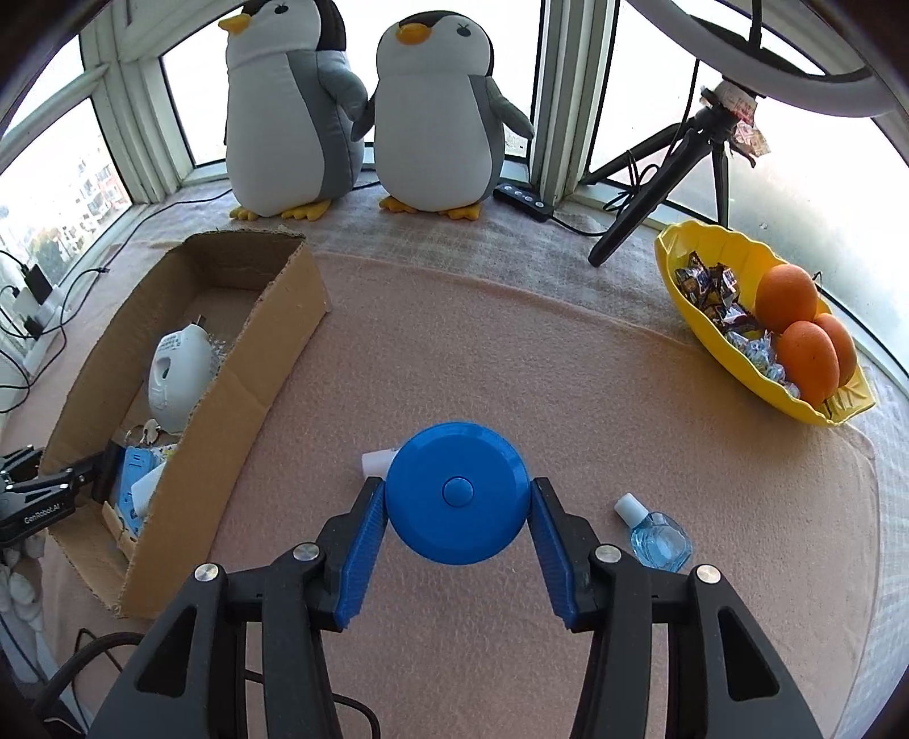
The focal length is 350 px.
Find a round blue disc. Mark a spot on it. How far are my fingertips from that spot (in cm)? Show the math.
Where the fingertips would meet: at (459, 491), depth ≈ 12.9 cm
Round blue disc: at (455, 486), depth ≈ 11.1 cm
Ahead = object depth − fingertip depth = 11.1 − 12.9 = -1.8 cm
Right of the fingertips ≈ -0.1 cm
Down from the fingertips ≈ -0.7 cm
Total distance = √(ahead² + right² + down²) = √((-1.8)² + (-0.1)² + (-0.7)²) = 1.9 cm
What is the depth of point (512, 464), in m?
0.12
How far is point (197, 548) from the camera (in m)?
0.15
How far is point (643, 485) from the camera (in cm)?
18.4
